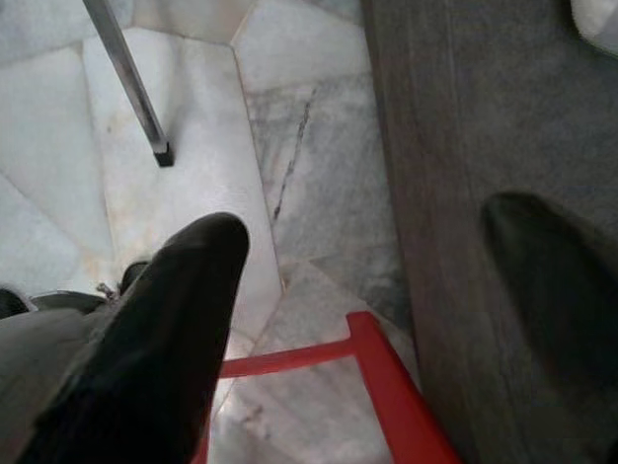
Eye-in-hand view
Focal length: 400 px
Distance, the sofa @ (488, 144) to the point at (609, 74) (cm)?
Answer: 7.1 cm
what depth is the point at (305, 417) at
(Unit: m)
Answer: 0.671 m
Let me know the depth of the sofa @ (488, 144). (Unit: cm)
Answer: 26.2 cm
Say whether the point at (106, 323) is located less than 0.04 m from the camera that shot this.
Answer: no
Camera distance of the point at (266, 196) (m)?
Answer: 0.636 m
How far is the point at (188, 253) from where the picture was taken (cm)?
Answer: 7.5 cm
